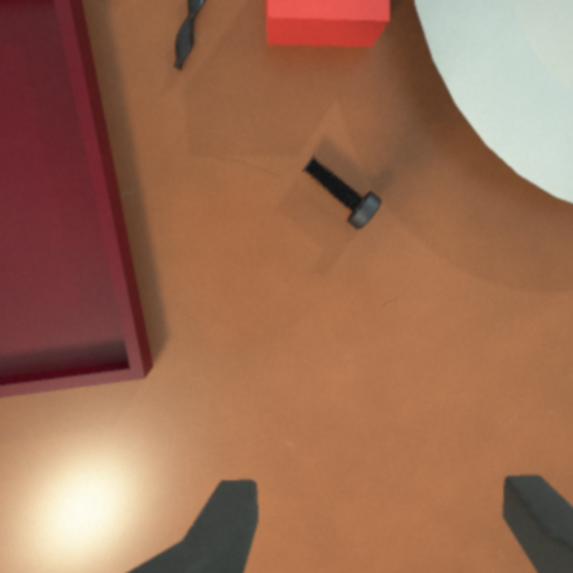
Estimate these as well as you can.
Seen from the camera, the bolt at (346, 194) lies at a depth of 19.4 cm.
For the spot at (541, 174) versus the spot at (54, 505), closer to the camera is the spot at (541, 174).
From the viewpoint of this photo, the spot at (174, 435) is 21.6 cm away.
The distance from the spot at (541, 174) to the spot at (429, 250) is 5.1 cm.
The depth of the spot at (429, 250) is 21.0 cm.
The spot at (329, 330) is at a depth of 21.3 cm.
